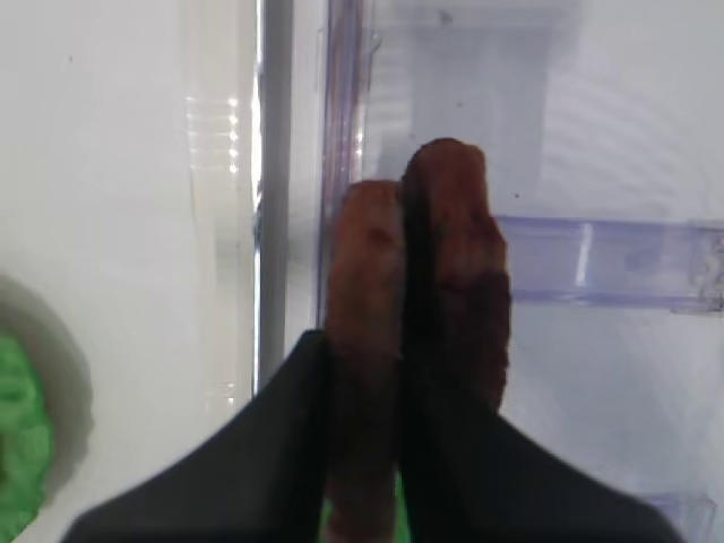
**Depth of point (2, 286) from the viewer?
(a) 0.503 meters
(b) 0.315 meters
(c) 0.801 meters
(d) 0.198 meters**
(d) 0.198 meters

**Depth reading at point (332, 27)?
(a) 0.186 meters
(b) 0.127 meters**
(a) 0.186 meters

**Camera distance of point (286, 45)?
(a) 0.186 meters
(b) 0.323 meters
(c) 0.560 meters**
(a) 0.186 meters

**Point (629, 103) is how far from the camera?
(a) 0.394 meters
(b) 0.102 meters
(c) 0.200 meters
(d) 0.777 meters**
(c) 0.200 meters

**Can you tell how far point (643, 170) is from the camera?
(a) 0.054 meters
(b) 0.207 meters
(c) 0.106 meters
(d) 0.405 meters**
(b) 0.207 meters

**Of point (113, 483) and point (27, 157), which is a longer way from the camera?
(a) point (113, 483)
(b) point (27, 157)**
(a) point (113, 483)

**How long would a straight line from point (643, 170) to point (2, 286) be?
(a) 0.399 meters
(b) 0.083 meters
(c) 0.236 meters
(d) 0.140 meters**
(c) 0.236 meters

